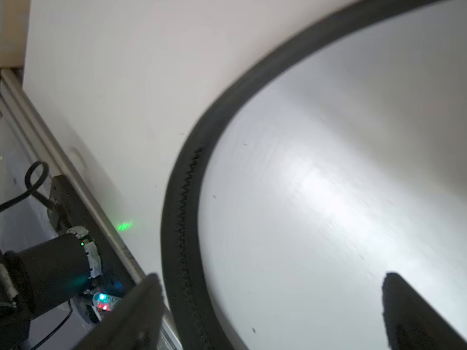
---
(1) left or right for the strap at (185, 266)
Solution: Left.
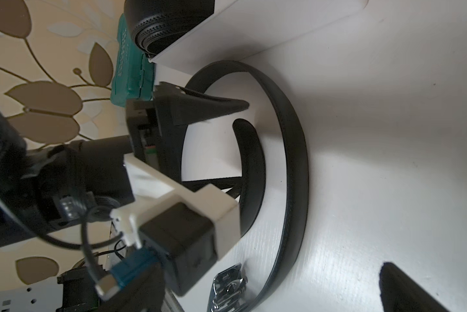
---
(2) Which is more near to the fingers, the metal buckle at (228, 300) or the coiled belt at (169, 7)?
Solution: The metal buckle.
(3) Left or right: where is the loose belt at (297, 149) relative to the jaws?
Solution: Right.
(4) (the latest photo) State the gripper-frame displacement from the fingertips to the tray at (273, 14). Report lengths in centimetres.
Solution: 0.5 cm to the right, 10.4 cm up, 17.5 cm forward.
